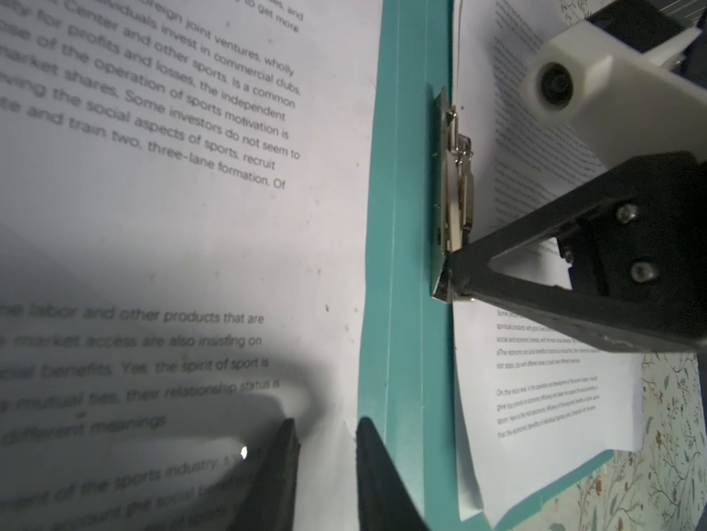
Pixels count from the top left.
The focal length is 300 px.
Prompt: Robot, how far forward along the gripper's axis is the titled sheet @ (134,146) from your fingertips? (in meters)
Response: Approx. 0.025 meters

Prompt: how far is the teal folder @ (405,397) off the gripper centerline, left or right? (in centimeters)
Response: Right: 3.5 centimeters

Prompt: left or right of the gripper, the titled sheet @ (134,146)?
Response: Left

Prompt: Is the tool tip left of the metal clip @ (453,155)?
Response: Yep

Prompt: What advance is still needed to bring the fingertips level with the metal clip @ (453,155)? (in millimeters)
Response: Approx. 87 millimeters

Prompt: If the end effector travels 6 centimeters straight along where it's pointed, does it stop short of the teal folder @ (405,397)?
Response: Nope

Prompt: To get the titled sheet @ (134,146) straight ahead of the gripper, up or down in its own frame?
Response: Up

